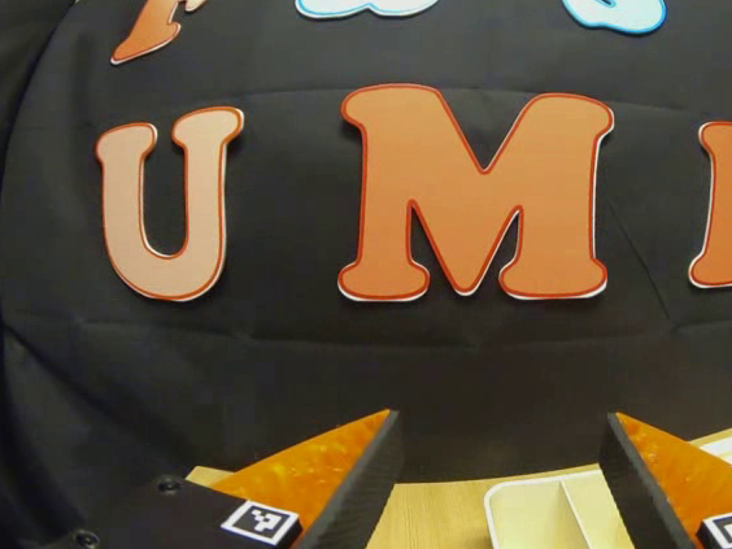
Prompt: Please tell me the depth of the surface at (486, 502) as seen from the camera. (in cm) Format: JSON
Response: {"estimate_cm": 34.6}

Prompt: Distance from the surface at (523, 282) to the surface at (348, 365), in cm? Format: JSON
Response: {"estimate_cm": 27.4}

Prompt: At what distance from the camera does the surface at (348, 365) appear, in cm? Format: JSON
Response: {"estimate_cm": 57.6}

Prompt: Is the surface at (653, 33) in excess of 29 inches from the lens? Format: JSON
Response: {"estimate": false}

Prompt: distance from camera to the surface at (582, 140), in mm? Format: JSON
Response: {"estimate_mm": 447}

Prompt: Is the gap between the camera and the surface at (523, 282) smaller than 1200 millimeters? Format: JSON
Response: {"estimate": true}

